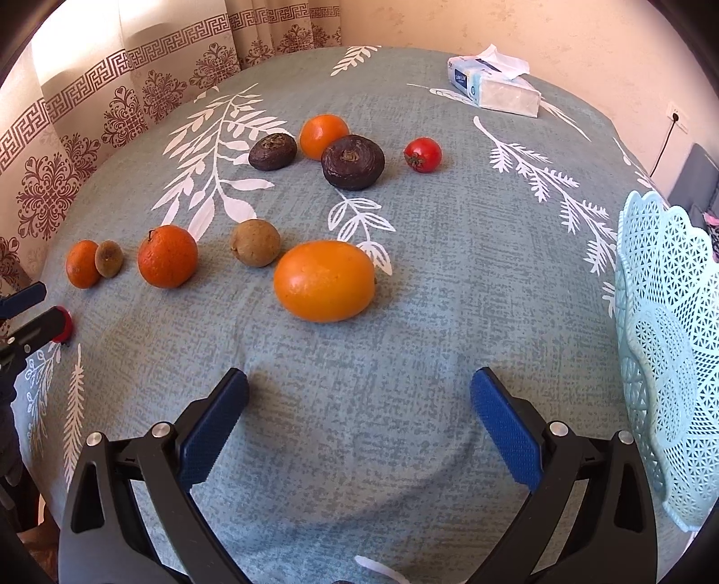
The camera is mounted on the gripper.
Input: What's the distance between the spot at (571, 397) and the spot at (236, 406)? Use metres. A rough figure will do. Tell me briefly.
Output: 0.15 meters or so.
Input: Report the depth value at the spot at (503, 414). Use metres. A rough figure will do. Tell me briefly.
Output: 0.08 meters, roughly.
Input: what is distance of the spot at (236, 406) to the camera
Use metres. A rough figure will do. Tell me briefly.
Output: 0.09 meters, roughly.
